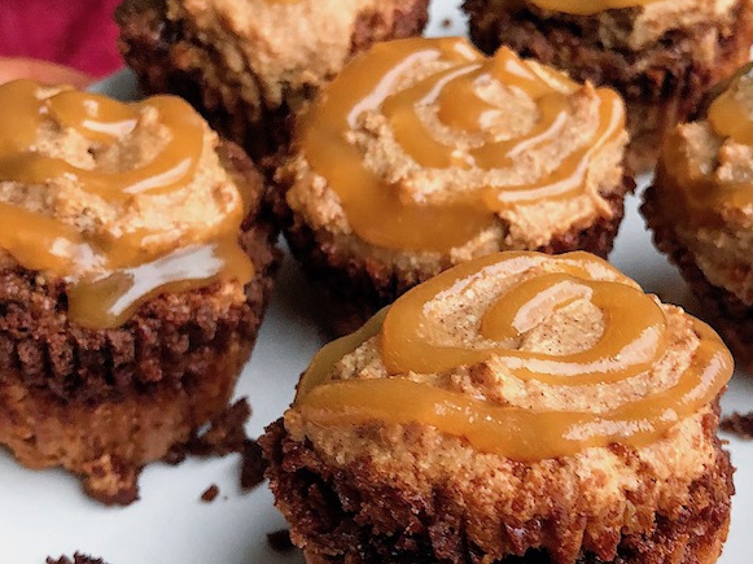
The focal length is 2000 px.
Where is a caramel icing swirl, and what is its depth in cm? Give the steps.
Location: (522, 361)
Endpoints: (303, 377), (727, 353)
Span in the image = sqrt((727 - 303)^2 + (377 - 353)^2) = 425 px
Actual span ≈ 6.8 cm
Distance = focal length * actual span / span in the image = 2000 * 6.8 / 425 = 32.0 cm
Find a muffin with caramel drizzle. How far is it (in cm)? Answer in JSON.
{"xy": [511, 486], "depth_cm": 30.4}
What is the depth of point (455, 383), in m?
0.310
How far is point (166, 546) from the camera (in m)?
0.353
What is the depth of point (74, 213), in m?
0.352
